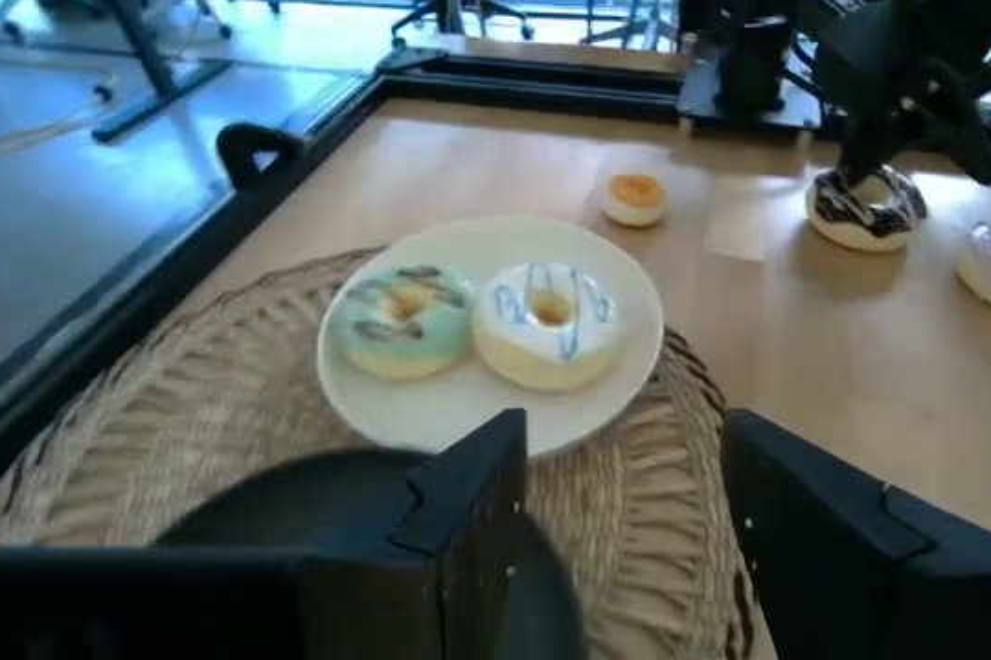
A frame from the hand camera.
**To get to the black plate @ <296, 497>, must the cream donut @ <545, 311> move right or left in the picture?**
Left

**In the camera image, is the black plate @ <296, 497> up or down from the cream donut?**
Down

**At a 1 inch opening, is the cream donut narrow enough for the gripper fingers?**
Nope

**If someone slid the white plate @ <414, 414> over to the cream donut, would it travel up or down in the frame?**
Up

